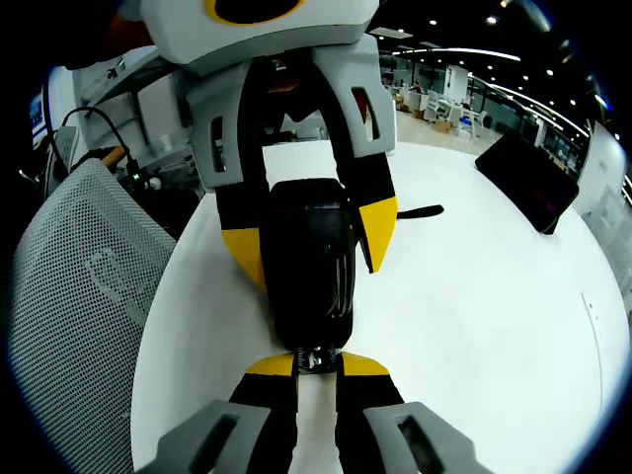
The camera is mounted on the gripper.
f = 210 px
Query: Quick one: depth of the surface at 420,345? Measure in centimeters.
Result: I'd say 12.7 cm.
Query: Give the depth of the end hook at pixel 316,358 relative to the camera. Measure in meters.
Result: It's roughly 0.117 m from the lens.
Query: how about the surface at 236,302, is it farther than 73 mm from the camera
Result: Yes.
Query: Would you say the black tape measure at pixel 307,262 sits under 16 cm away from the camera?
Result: Yes.
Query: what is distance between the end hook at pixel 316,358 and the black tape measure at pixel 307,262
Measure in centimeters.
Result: Looks like 6.8 cm.
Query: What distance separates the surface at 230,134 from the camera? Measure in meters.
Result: 0.080 m.
